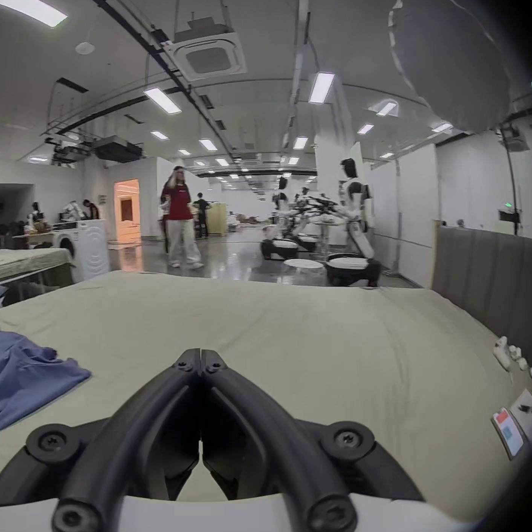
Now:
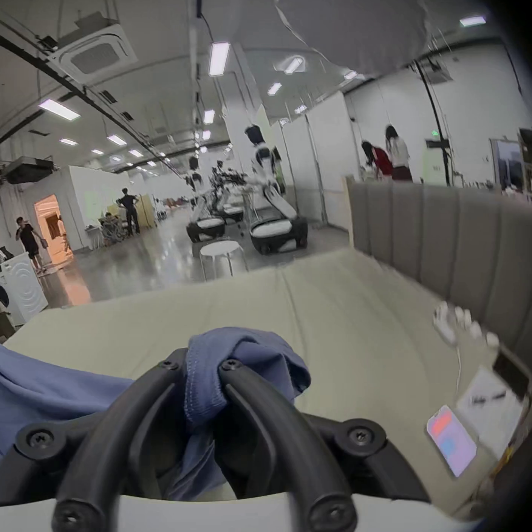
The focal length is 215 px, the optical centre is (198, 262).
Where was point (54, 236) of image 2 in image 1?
[124, 218]
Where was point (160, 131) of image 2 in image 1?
[248, 147]
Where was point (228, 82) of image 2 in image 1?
[324, 112]
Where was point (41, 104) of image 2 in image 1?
[146, 91]
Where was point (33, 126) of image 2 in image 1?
[130, 111]
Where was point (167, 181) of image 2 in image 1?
[244, 197]
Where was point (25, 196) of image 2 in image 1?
[108, 173]
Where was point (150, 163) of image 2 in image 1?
[232, 176]
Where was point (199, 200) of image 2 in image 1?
[279, 220]
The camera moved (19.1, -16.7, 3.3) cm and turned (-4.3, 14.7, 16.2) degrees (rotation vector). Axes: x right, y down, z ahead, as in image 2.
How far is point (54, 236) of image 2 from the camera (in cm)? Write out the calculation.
Match in image 1: (124, 218)
Lens distortion: too large to triangulate
Estimated depth ~ 686.9 cm
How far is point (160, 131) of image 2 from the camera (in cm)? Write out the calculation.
Match in image 1: (248, 147)
Lens distortion: too large to triangulate
Estimated depth ~ 744.1 cm
